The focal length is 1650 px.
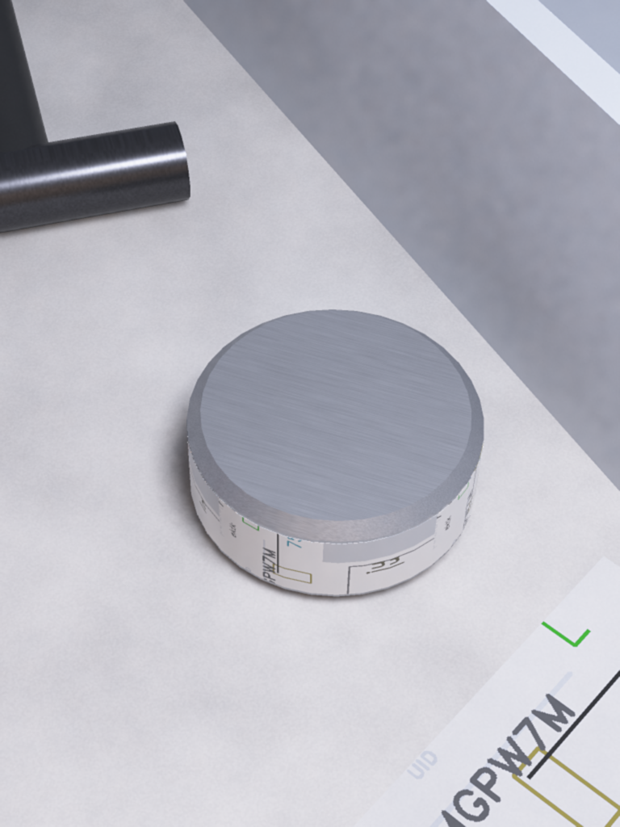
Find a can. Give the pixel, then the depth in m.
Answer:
[334, 451], 0.460 m

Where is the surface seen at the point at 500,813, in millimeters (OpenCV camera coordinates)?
(50, 104, 430)

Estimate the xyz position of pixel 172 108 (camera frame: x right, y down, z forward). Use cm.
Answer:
(-5.0, -11.1, 60.3)

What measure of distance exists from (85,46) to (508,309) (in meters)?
0.21

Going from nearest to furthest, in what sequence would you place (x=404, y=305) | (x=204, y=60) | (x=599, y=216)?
(x=599, y=216), (x=404, y=305), (x=204, y=60)

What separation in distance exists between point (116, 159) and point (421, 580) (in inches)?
7.05

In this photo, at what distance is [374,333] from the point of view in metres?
0.49

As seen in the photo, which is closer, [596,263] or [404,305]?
[596,263]

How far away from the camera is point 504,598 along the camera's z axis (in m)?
0.47

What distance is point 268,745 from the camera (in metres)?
0.44

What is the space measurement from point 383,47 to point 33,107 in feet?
0.43

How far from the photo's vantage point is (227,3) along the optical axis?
0.61m

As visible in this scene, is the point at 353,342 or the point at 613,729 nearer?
the point at 613,729

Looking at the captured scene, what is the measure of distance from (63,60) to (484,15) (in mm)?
217

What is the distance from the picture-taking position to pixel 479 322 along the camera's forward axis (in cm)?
53.2

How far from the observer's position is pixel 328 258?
0.56m

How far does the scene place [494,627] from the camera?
466mm

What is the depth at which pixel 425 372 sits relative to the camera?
1.571 ft
